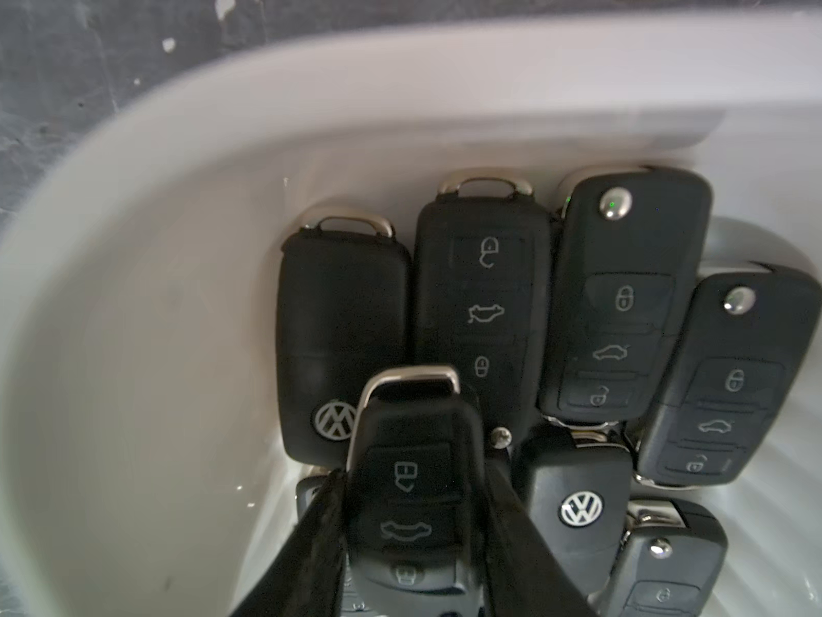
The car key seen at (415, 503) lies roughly 24mm from the fingertips.
